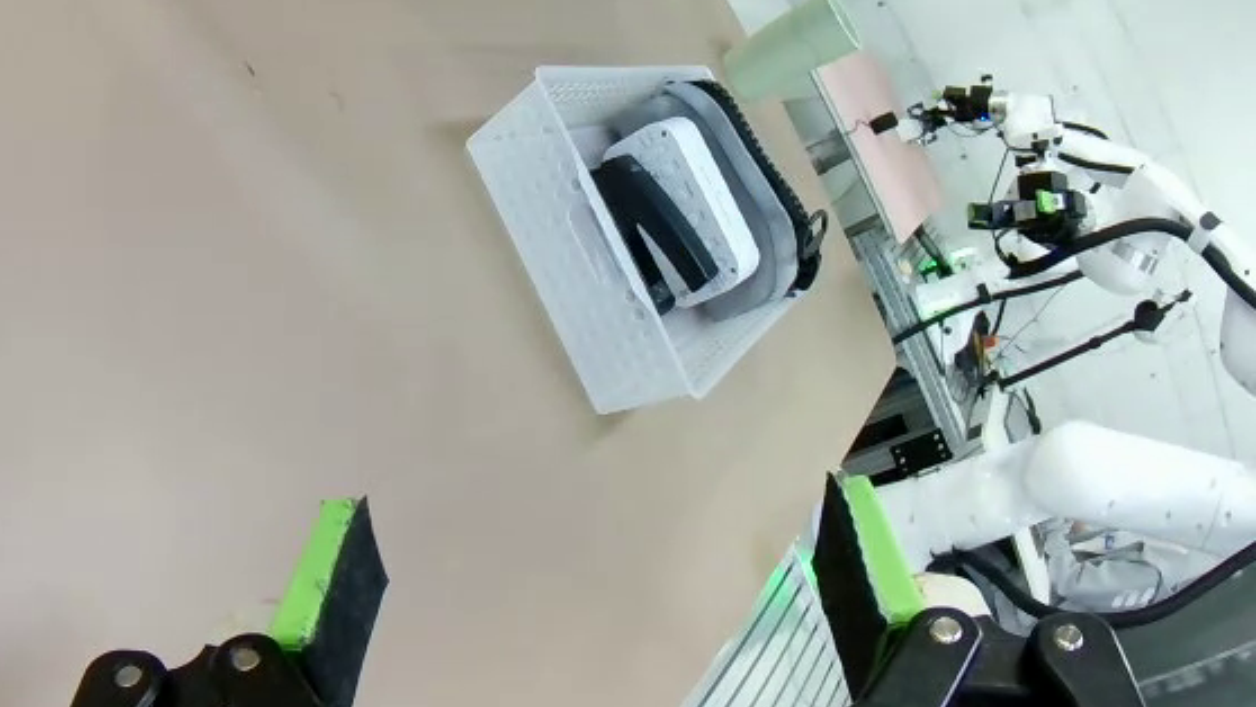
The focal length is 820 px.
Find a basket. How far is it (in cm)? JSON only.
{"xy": [570, 271], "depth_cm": 48.5}
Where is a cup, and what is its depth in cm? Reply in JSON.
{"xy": [786, 50], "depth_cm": 92.3}
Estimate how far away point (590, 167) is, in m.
0.614
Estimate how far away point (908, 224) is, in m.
2.117
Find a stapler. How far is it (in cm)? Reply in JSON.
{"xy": [649, 219], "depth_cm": 58.8}
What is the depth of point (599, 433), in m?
0.494
